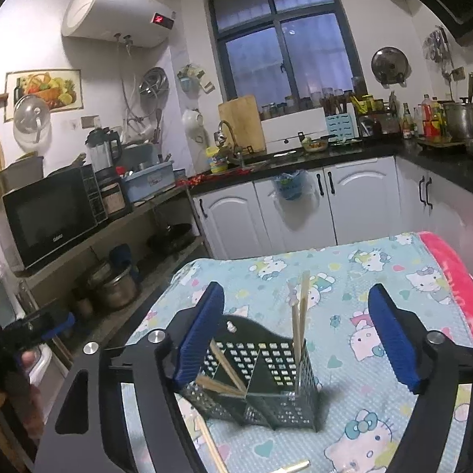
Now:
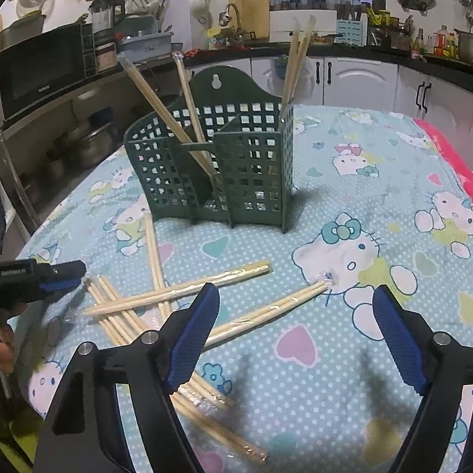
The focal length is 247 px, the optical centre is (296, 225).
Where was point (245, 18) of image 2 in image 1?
[238, 132]
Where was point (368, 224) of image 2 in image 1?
[383, 413]
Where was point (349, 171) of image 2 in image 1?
[366, 353]
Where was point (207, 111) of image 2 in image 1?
[230, 345]
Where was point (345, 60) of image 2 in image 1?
[343, 166]
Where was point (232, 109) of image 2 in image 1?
[252, 346]
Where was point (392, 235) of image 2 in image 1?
[403, 419]
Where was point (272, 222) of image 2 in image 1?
[305, 426]
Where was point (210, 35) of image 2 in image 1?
[210, 155]
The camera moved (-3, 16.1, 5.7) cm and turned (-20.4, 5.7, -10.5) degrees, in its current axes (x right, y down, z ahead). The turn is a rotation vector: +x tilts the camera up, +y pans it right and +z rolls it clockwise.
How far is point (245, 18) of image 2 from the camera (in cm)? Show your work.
In image 1: (238, 132)
Lens distortion: too large to triangulate
Depth: about 129.9 cm
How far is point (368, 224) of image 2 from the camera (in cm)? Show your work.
In image 1: (383, 413)
Lens distortion: too large to triangulate
Depth: about 25.9 cm
